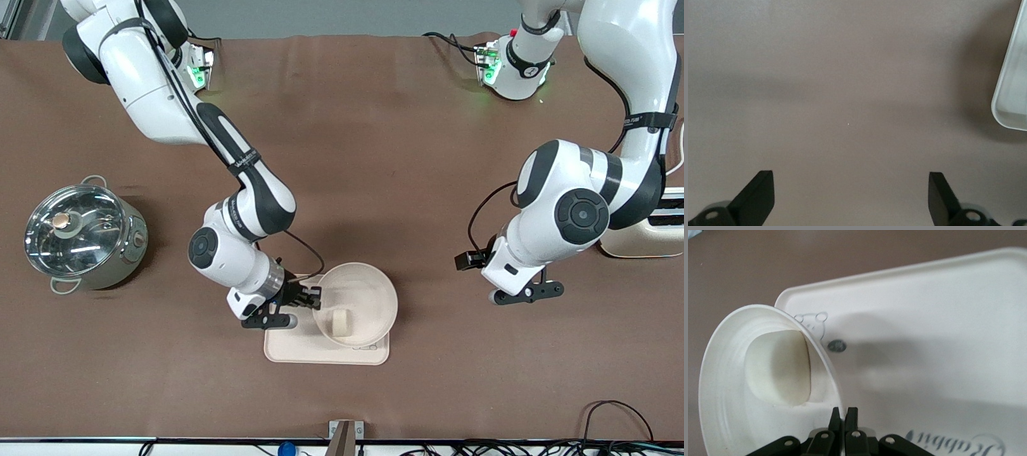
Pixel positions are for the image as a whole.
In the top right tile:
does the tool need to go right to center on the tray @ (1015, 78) Yes
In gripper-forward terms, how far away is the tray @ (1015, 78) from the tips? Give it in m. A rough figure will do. 0.20 m
